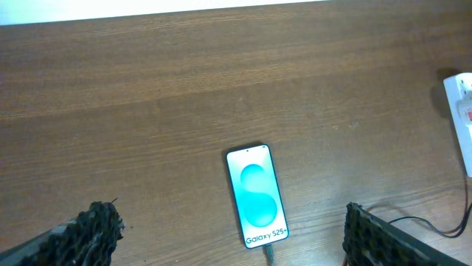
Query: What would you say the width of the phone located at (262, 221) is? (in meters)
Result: Roughly 0.073 m.
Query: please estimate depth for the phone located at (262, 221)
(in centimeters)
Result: 38.6 cm from the camera.
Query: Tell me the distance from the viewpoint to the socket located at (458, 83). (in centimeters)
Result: 46.9 cm from the camera.
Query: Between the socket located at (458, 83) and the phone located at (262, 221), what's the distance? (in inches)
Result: Approximately 18.5 in.
